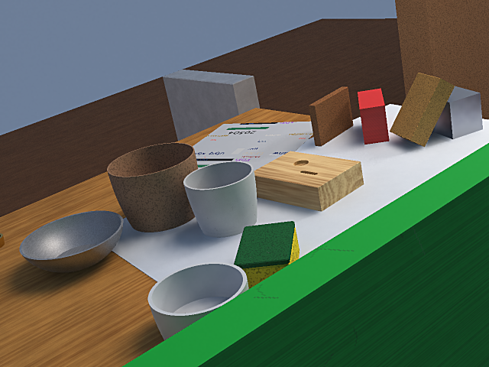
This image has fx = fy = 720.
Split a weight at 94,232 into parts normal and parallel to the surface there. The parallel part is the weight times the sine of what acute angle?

44°

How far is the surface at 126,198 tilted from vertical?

5°

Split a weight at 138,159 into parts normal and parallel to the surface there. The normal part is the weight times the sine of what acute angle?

2°

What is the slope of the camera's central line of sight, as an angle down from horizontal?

21°

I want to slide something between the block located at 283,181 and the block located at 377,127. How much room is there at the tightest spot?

123 mm

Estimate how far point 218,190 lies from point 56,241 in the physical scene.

241 mm

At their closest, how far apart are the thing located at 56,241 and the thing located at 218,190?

86 mm

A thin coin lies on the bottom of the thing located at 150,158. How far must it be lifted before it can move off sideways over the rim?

78 mm

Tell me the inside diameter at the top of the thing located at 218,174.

85 mm

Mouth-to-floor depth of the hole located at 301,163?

5 mm

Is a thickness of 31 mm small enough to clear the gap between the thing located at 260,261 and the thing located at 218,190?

yes

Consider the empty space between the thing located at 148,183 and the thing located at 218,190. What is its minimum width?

7 mm

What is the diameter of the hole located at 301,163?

21 mm

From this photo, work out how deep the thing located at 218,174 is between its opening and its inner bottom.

65 mm

